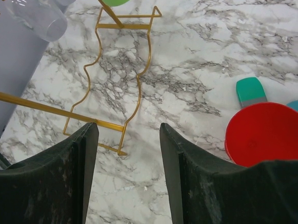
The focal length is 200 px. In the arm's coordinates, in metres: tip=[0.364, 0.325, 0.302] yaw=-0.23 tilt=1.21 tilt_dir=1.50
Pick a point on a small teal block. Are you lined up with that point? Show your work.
Small teal block: at (251, 91)
Where the gripper would land if lowered vertically: (189, 151)
Gap right in the picture ≈ 0.122 m
Gap up in the picture ≈ 0.096 m
Picture right, in the arm's axes = (cos(yaw), sin(yaw)) = (cos(-0.23), sin(-0.23)) = (0.974, -0.228)
Picture up, in the arm's axes = (-sin(yaw), cos(yaw)) = (0.228, 0.974)
Move = gap right * picture right + gap up * picture up = 0.122 * (0.974, -0.228) + 0.096 * (0.228, 0.974) = (0.141, 0.066) m
Target = tip + move = (0.364, 0.325) + (0.141, 0.066) = (0.505, 0.391) m
Length of the move = sqrt(0.141^2 + 0.066^2) = 0.156 m
Lined up (within 0.02 m)? 0.156 >= 0.02, so no
